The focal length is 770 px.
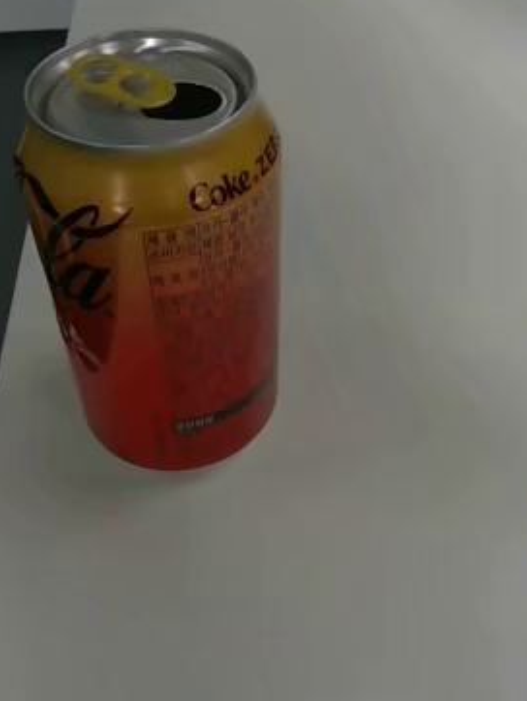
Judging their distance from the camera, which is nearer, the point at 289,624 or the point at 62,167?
the point at 62,167

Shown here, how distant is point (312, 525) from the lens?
0.24 meters

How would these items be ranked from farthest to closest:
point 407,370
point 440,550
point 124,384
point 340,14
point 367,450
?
point 340,14
point 407,370
point 367,450
point 440,550
point 124,384

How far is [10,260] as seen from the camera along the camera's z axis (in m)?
1.63

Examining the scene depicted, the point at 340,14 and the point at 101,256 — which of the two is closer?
the point at 101,256

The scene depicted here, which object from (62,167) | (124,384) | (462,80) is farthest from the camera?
(462,80)

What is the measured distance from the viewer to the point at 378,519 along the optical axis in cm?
24.0

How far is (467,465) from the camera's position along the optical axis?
25.4 cm

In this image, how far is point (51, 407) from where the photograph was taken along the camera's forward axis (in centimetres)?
26.8

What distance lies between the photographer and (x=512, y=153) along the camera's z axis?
1.226ft

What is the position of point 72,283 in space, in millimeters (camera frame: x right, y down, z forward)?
(-47, -17, 189)

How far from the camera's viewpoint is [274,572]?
22.9cm

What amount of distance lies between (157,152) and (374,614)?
0.14m

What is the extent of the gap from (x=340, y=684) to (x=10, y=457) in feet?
0.41

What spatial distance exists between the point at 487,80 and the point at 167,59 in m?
0.29

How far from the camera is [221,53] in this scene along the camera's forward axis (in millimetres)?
186

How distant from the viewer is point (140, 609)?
22.1 centimetres

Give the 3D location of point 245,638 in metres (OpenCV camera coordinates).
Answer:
(-0.005, 0.079, 0.216)

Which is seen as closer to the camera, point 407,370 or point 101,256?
point 101,256

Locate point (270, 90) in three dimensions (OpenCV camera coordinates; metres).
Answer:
(0.004, -0.143, 0.407)

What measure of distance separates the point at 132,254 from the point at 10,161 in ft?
6.07

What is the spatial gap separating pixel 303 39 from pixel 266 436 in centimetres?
28.5

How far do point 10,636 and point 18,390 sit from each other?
8.8cm
